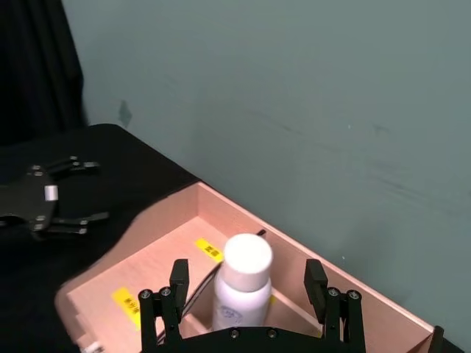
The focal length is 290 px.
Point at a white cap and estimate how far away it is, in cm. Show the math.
Pixel: (247, 251)
Edge pixels: (242, 290), (251, 234)
Size in pixels = sqrt((251 - 242)^2 + (290 - 234)^2) = 57 px
Actual size ≈ 4.0 cm
Distance from the camera = focal length * actual size / size in pixels = 290 * 4.0 / 57 = 20.4 cm
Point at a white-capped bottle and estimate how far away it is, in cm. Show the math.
Pixel: (243, 283)
Edge pixels: (215, 280), (270, 284)
Size in pixels = sqrt((270 - 215)^2 + (284 - 280)^2) = 55 px
Actual size ≈ 4.1 cm
Distance from the camera = focal length * actual size / size in pixels = 290 * 4.1 / 55 = 21.6 cm
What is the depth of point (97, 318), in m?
0.263
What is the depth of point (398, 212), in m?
0.354
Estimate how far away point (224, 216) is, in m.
0.348
